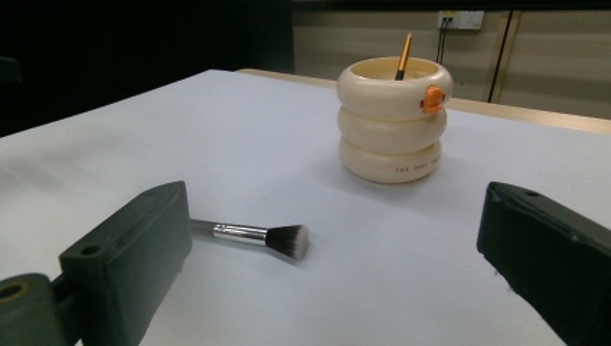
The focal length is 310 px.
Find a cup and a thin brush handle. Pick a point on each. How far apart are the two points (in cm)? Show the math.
Cup: pixel (391, 113), depth ~ 25.6 cm
Thin brush handle: pixel (241, 234), depth ~ 24.5 cm
Difference across the image ~ 15.5 cm
Depth difference = 25.6 - 24.5 = 1.1 cm
Total distance = sqrt(difference across the image**2 + depth difference**2) = sqrt(15.5**2 + 1.1**2) = 15.5 cm
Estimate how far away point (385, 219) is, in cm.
26.0
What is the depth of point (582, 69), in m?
1.17
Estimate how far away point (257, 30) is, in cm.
124.3
